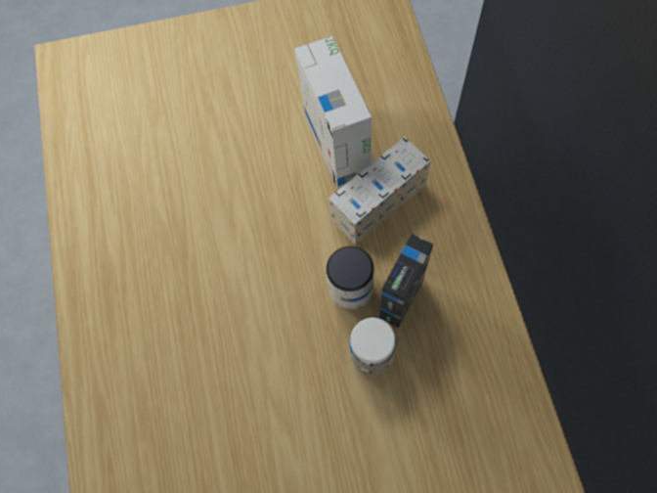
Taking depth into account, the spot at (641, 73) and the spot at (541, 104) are 374 mm apart.
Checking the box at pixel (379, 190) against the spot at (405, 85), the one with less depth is the box at pixel (379, 190).
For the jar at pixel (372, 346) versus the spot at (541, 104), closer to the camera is the jar at pixel (372, 346).
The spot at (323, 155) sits 1121 mm from the camera.
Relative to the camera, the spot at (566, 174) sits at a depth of 1204 mm.
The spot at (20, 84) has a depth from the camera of 2073 mm.
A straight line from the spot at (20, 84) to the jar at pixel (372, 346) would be 1732 mm long.
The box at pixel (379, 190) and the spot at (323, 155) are 169 mm apart.
